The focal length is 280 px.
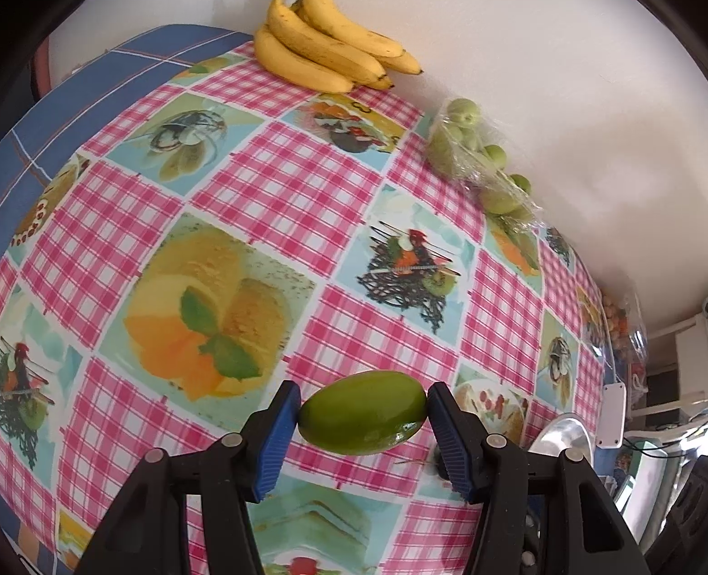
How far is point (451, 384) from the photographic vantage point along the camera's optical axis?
0.678 ft

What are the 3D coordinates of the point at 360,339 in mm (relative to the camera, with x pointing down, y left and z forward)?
(36, -4, 191)

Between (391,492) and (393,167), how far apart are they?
0.29 meters

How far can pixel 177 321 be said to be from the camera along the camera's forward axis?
0.15 metres

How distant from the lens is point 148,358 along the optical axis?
133mm

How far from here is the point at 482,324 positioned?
242 millimetres

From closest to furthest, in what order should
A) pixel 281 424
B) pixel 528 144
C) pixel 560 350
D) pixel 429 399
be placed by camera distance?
pixel 281 424, pixel 429 399, pixel 560 350, pixel 528 144

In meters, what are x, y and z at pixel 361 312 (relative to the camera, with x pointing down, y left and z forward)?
(0.018, -0.005, 0.199)

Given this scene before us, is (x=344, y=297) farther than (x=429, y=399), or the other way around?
(x=344, y=297)

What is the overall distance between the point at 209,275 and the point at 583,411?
0.49 meters

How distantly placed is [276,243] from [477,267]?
0.20 m

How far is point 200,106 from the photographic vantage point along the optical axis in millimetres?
209

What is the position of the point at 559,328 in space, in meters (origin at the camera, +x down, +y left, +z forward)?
(0.049, -0.279, 0.300)

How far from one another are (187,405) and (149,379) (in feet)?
0.10

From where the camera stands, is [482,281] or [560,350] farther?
[560,350]

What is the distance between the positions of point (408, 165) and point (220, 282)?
0.736 feet

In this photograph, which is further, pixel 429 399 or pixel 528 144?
pixel 528 144

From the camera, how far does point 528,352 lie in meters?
0.26

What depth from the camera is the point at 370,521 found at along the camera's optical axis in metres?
0.14

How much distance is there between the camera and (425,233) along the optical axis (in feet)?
0.82

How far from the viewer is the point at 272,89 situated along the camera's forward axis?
0.828 feet

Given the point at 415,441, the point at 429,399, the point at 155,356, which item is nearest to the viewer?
the point at 429,399

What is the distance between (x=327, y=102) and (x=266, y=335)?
0.27m
